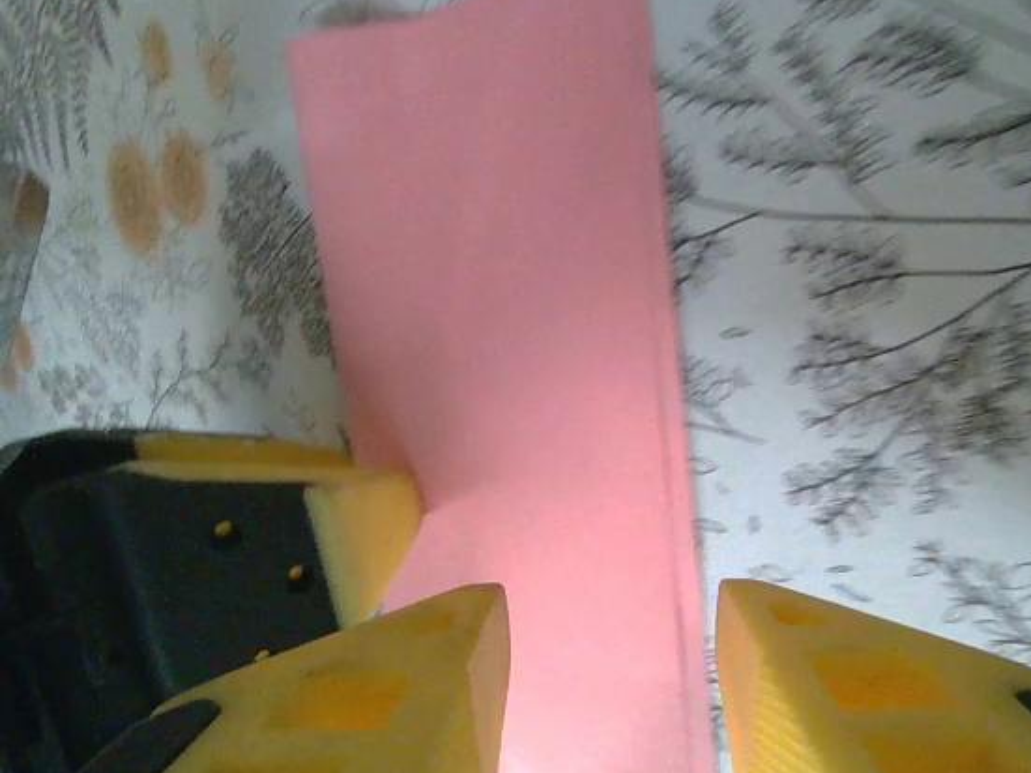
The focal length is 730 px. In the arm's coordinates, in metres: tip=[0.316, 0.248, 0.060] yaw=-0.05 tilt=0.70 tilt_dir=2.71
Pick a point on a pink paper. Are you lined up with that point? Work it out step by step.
Pink paper: pixel (483, 154)
Going straight down, the gripper lands at: (774, 495)
Offset right in the picture ≈ -0.067 m
Offset up in the picture ≈ 0.062 m
Picture right, in the arm's axes = (cos(yaw), sin(yaw)) = (cos(-0.05), sin(-0.05)) = (0.999, -0.050)
Picture up, in the arm's axes = (-sin(yaw), cos(yaw)) = (0.050, 0.999)
Move = offset right × picture right + offset up × picture up = -0.067 × (0.999, -0.050) + 0.062 × (0.050, 0.999) = (-0.064, 0.065) m
Goal = tip + move = (0.316, 0.248) + (-0.064, 0.065) = (0.252, 0.313) m
Distance to move = √((-0.064)² + 0.065²) = 0.091 m
Lined up (within 0.02 m)? 0.091 ≥ 0.02, so no
